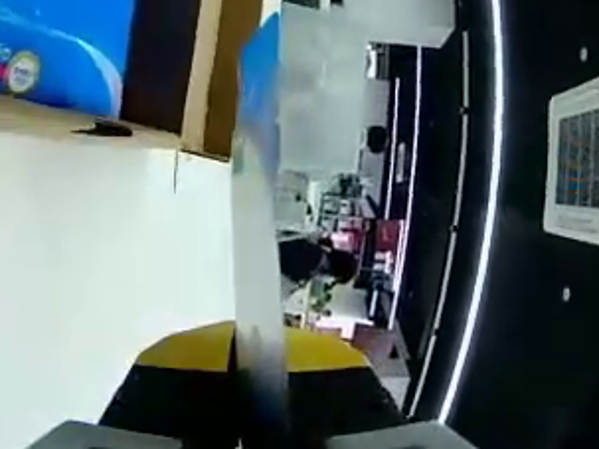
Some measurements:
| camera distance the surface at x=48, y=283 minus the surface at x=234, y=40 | -0.114 m |
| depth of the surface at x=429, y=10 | 5.057 m |
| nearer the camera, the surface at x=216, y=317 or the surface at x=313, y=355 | the surface at x=313, y=355 |
